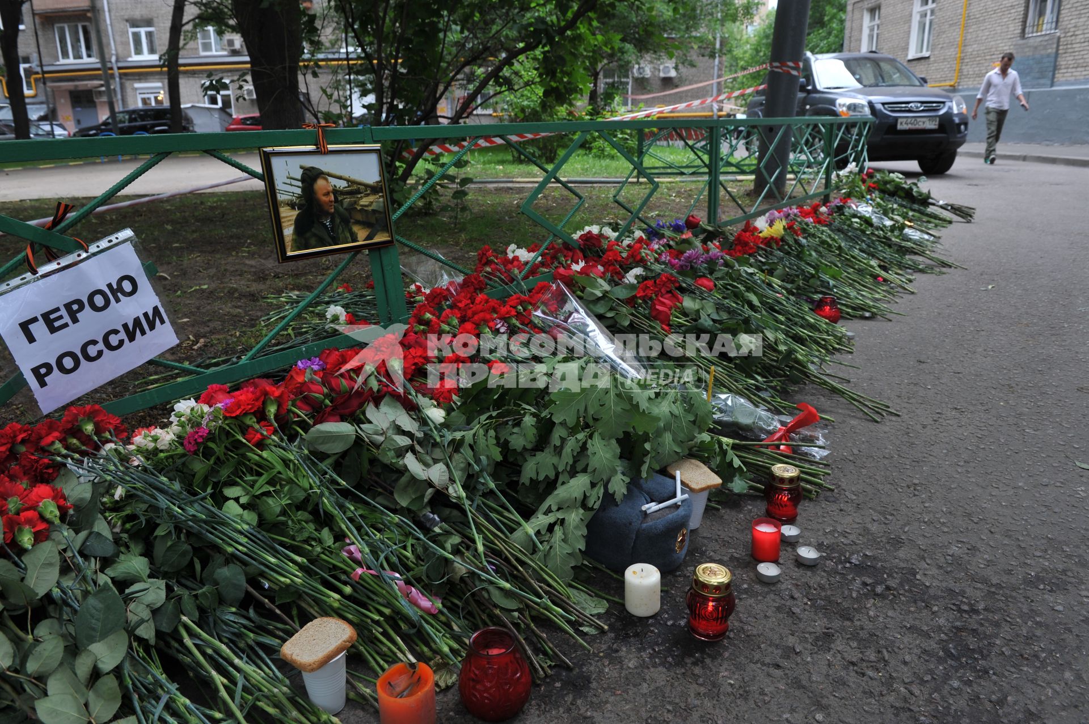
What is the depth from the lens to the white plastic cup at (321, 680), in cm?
175.0
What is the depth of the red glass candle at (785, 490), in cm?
253.1
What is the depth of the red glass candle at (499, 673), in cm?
171.4
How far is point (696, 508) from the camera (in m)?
2.475
